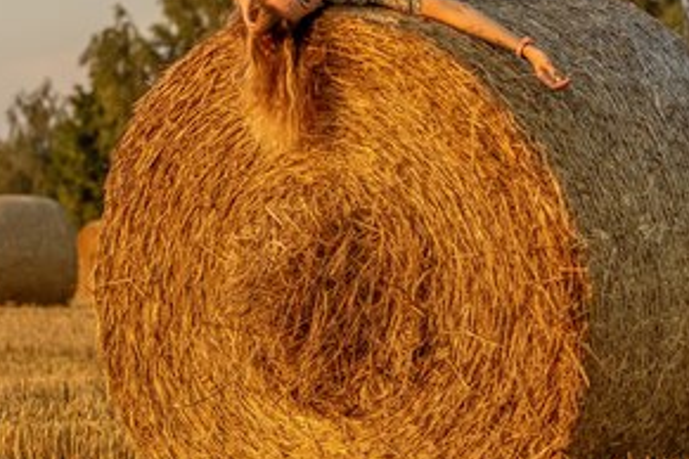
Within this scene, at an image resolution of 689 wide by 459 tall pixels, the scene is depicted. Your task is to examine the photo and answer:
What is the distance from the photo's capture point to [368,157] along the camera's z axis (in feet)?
26.6

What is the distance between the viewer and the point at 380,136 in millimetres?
8075

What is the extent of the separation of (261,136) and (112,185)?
0.89 meters

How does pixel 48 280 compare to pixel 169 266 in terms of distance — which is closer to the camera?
pixel 169 266

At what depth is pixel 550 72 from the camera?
771 cm

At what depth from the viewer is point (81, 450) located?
30.2 ft

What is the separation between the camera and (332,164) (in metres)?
8.22

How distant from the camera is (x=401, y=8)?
26.7 ft

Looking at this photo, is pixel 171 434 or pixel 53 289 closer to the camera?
pixel 171 434

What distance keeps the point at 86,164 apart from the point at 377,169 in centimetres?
4945

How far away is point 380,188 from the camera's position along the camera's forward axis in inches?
317

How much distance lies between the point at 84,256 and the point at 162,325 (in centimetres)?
2364

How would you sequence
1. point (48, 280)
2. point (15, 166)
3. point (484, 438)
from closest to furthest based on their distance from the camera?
point (484, 438), point (48, 280), point (15, 166)

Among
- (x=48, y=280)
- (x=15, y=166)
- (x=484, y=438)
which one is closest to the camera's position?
(x=484, y=438)

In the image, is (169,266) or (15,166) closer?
(169,266)

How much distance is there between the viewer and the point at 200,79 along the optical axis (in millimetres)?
8683

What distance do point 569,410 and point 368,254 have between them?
1.06m

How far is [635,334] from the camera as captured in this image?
24.9ft

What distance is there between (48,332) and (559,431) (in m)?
11.2

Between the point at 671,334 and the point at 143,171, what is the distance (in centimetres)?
238

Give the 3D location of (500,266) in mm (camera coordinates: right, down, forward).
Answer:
(557, 131, 7711)

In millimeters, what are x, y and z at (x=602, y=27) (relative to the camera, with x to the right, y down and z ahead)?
(1009, -793, 8458)

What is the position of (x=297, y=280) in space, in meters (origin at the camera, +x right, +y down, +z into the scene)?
(-0.18, 0.19, 8.19)
